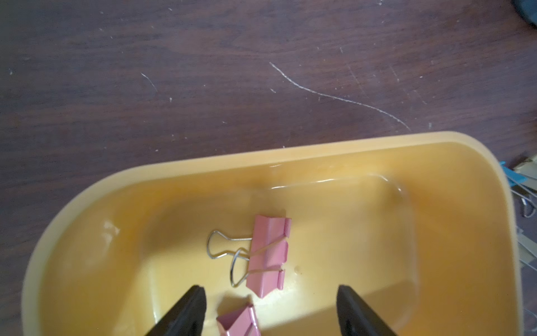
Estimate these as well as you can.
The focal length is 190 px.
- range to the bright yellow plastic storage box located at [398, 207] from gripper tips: 14 centimeters
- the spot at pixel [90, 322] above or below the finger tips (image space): below
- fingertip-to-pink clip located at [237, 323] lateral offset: left 2 centimeters
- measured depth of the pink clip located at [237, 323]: 13 centimeters
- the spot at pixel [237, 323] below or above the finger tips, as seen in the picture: below
